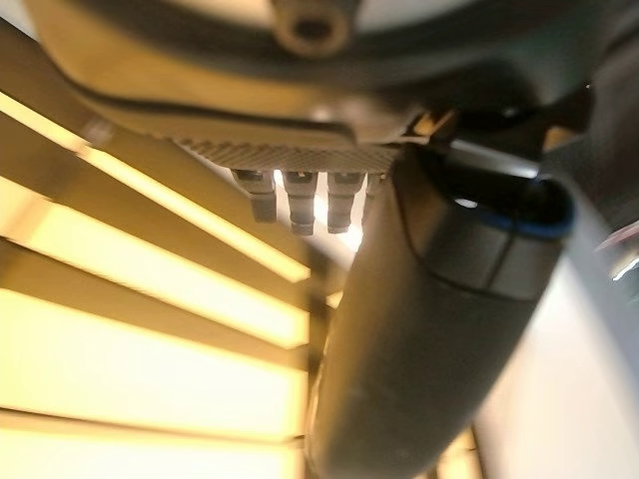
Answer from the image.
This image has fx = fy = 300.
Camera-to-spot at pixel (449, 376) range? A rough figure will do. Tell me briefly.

68 millimeters, roughly.

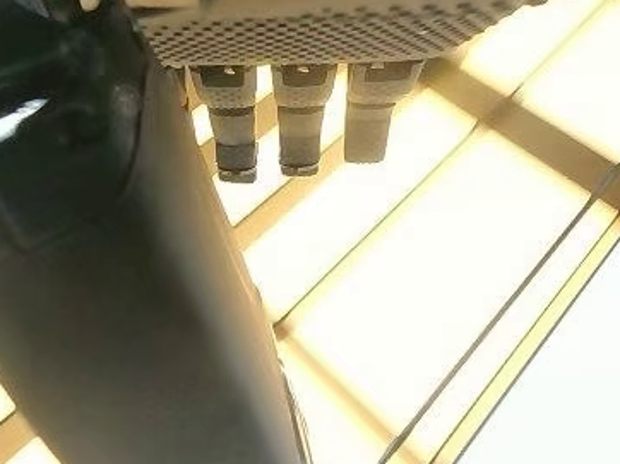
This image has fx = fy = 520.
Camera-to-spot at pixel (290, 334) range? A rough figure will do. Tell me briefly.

864 millimeters, roughly.

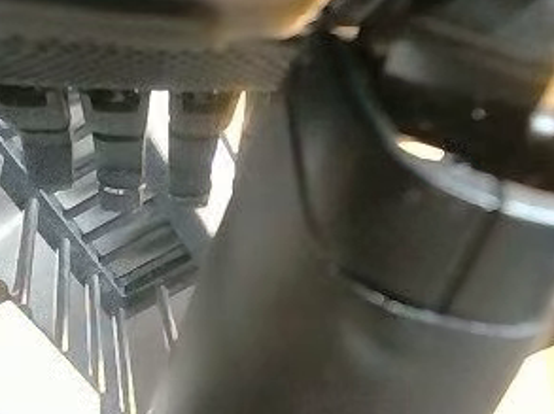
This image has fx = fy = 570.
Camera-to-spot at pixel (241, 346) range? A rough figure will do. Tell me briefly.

60 millimeters, roughly.

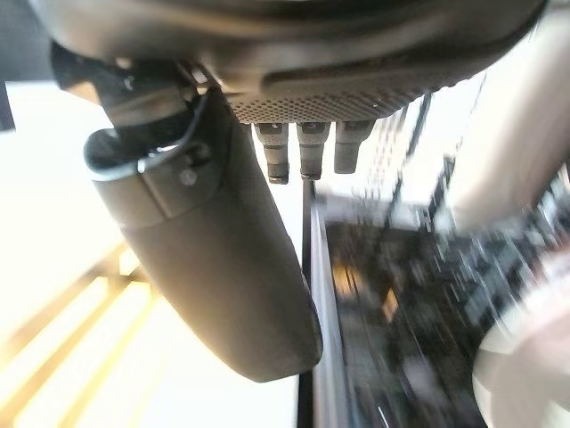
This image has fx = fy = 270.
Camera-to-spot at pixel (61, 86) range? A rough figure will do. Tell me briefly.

51 millimeters, roughly.

